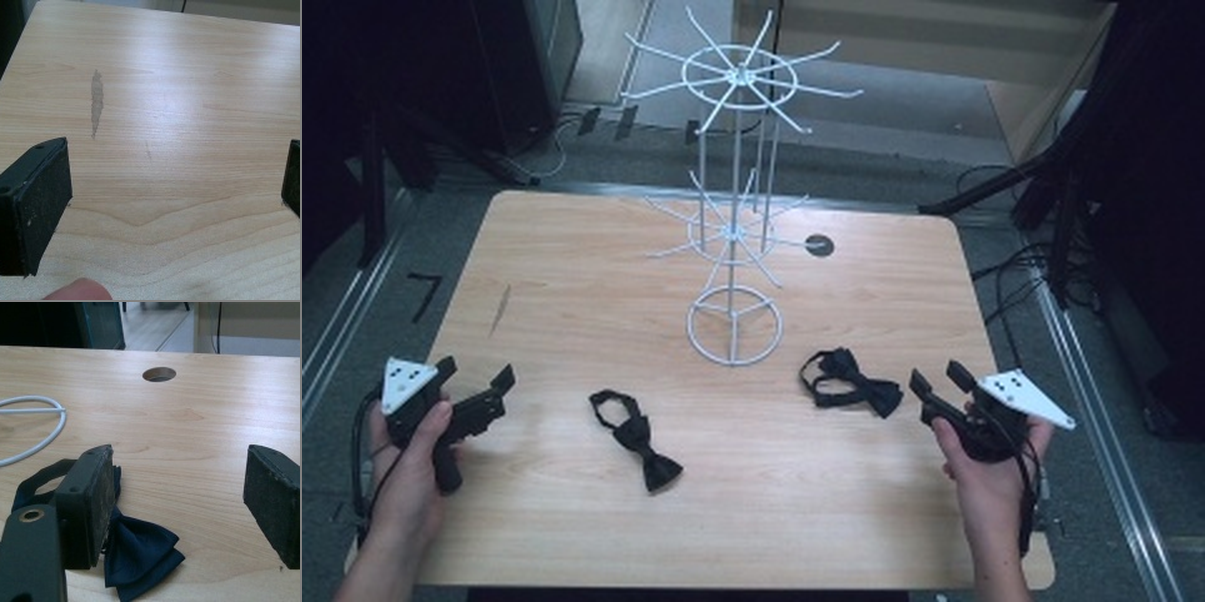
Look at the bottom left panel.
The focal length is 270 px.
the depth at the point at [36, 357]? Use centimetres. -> roughly 48.5 centimetres
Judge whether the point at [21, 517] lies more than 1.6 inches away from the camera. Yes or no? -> yes
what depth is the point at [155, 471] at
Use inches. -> roughly 9.8 inches
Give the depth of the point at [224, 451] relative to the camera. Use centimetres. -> roughly 26.1 centimetres
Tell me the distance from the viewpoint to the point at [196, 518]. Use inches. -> roughly 8.2 inches
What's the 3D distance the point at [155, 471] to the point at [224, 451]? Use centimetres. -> roughly 7.0 centimetres
